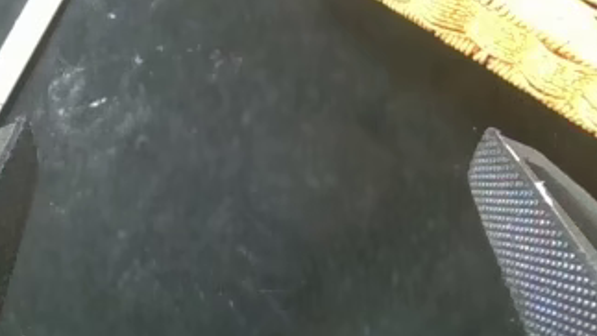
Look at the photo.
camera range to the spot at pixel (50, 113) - 36 cm
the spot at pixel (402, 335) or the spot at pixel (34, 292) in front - the spot at pixel (402, 335)
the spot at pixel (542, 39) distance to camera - 24 cm
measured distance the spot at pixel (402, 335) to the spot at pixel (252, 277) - 8 cm
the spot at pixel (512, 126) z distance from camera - 30 cm
